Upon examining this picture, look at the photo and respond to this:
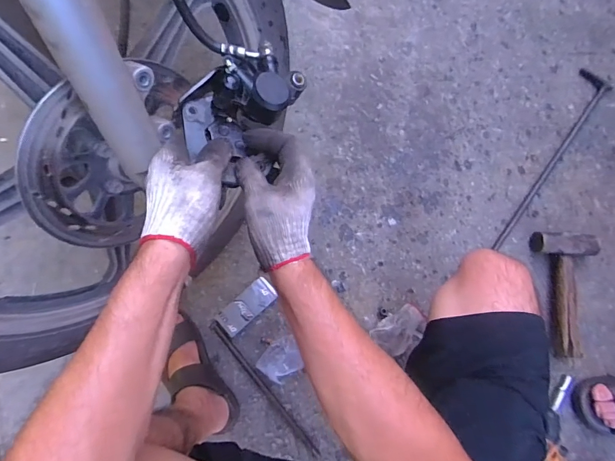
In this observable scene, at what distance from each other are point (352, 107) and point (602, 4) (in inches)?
27.97

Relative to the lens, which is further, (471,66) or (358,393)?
(471,66)

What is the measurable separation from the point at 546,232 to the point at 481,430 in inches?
19.78

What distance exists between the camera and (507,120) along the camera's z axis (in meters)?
0.848

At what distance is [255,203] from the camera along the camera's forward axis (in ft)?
1.137

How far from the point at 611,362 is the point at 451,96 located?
0.695 metres

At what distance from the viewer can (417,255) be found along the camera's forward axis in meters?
0.805

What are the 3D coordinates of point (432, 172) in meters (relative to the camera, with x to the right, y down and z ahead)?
(0.278, -0.129, 0.817)

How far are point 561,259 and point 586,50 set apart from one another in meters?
0.526

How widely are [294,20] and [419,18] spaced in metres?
0.289

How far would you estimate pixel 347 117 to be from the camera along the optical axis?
82.6 centimetres

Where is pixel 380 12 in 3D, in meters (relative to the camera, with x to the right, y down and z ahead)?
(0.171, -0.505, 0.856)

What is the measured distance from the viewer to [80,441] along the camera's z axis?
0.248 m

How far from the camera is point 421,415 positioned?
338 mm

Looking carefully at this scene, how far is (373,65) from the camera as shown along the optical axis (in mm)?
836

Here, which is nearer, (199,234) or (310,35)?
(199,234)

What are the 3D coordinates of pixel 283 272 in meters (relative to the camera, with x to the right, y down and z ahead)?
(-0.022, 0.041, 0.359)

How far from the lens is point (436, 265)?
2.619ft

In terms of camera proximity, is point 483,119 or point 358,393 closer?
point 358,393

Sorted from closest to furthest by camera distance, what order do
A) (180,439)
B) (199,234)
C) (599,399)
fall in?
(199,234), (180,439), (599,399)

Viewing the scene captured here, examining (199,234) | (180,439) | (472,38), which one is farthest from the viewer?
(472,38)

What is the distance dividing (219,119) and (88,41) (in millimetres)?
137

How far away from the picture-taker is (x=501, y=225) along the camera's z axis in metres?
0.819
